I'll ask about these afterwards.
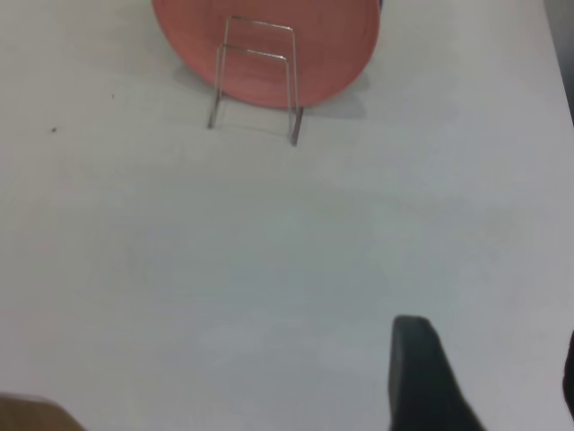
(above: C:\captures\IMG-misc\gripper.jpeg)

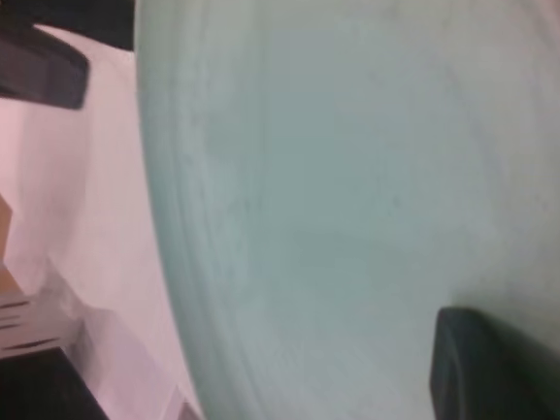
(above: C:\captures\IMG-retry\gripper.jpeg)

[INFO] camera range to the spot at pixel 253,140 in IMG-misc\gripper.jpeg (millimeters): 535
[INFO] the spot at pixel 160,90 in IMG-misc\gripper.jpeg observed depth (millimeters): 559
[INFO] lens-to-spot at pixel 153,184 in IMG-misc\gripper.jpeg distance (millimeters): 502
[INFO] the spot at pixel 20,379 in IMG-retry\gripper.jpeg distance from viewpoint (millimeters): 1141
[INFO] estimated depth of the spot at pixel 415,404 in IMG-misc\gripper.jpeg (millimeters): 89
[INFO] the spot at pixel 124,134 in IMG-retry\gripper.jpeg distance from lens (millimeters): 424
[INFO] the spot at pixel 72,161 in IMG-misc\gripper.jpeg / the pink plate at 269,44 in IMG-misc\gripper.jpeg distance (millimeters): 218
